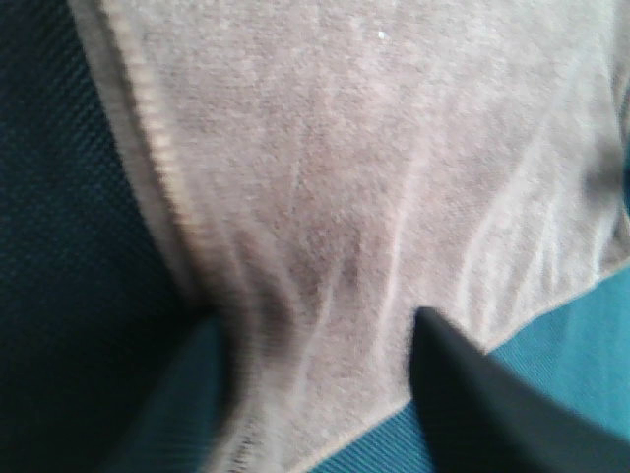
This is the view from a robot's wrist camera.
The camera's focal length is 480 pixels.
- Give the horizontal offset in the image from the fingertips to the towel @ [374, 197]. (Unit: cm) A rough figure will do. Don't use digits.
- two centimetres to the right
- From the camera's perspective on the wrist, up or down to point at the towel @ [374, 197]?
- up
